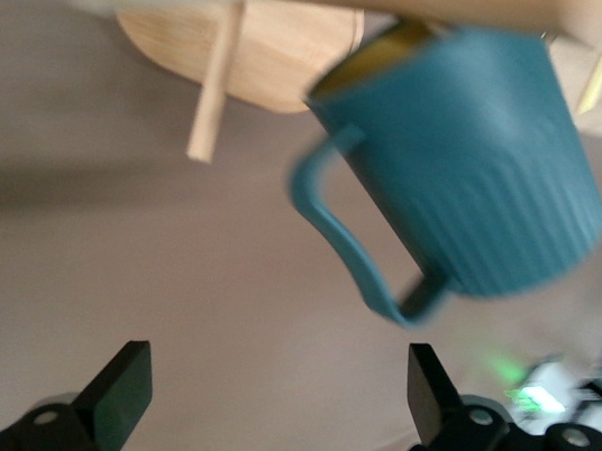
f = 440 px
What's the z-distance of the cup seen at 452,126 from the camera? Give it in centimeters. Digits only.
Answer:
13.5
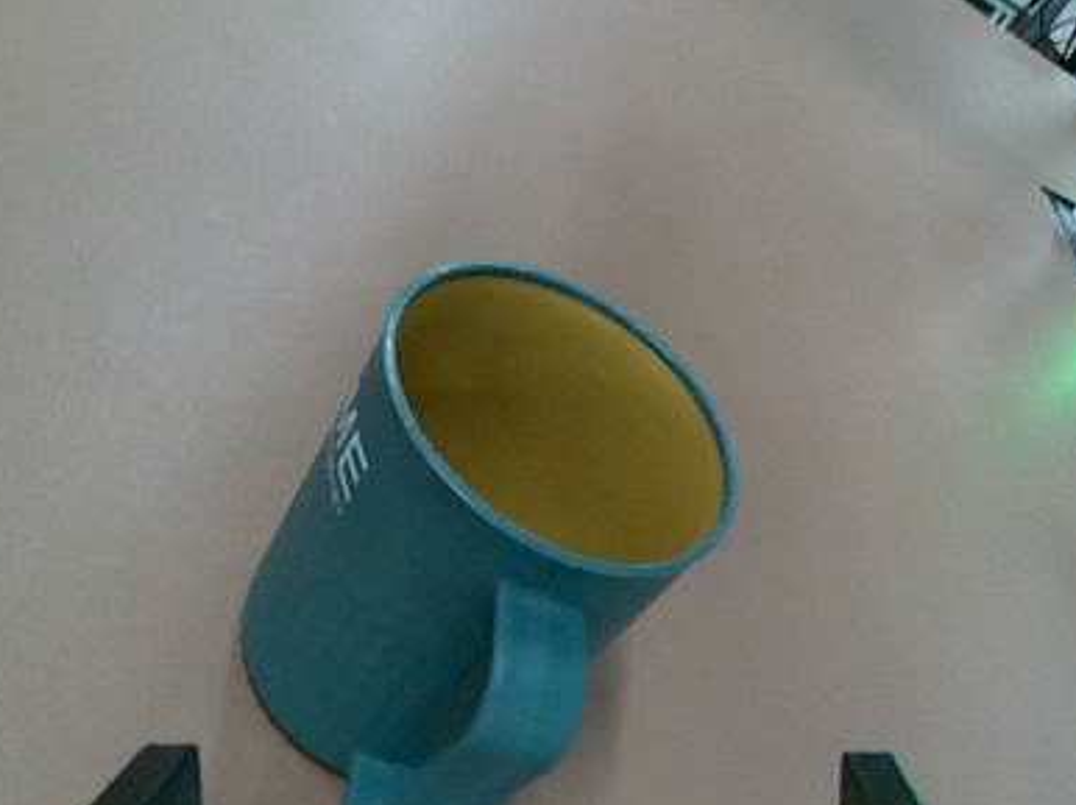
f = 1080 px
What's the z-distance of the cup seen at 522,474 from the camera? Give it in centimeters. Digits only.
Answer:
26.2
